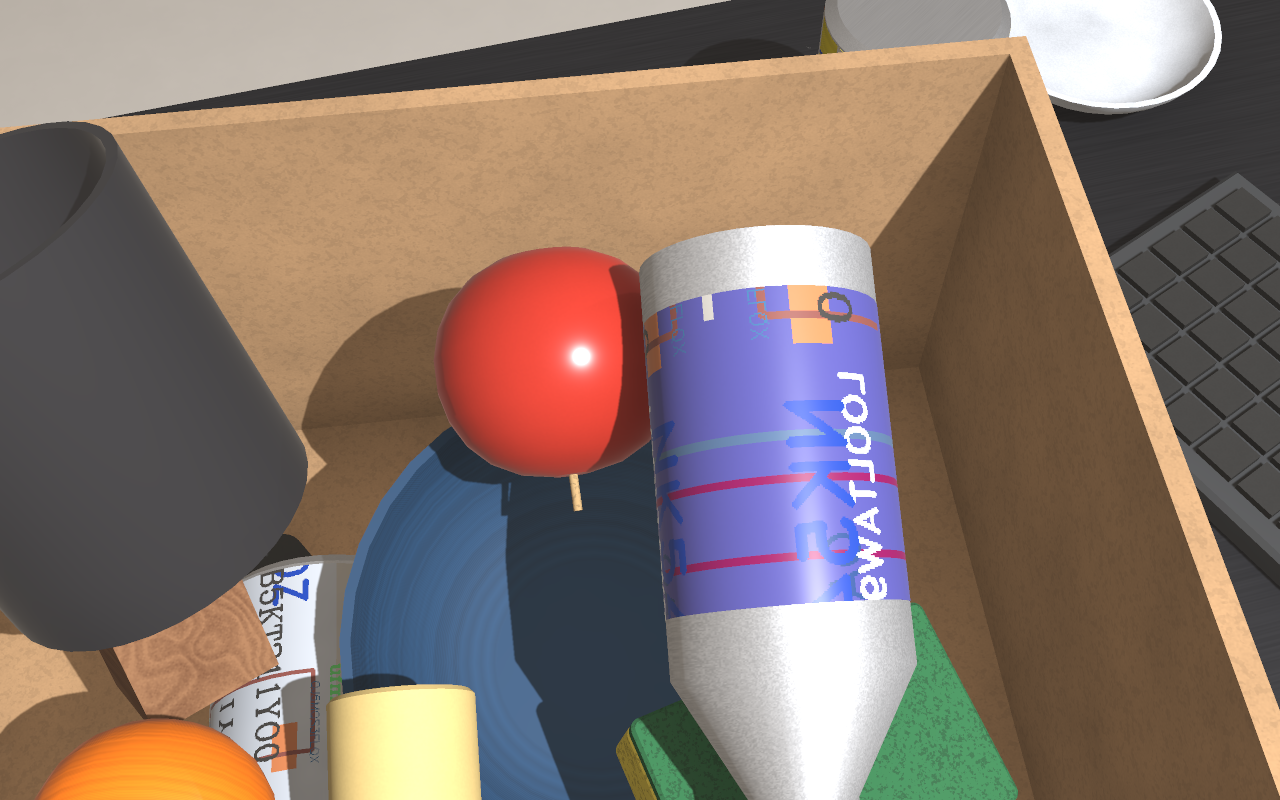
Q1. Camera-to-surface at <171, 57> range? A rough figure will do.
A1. 174 centimetres.

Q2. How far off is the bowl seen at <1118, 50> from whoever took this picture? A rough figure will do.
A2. 64 centimetres.

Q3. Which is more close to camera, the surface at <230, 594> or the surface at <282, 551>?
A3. The surface at <230, 594>.

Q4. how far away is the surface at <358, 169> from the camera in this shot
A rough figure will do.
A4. 42 centimetres.

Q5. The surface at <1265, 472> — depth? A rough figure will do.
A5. 50 centimetres.

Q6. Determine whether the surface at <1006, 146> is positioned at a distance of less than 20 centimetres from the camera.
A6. Nope.

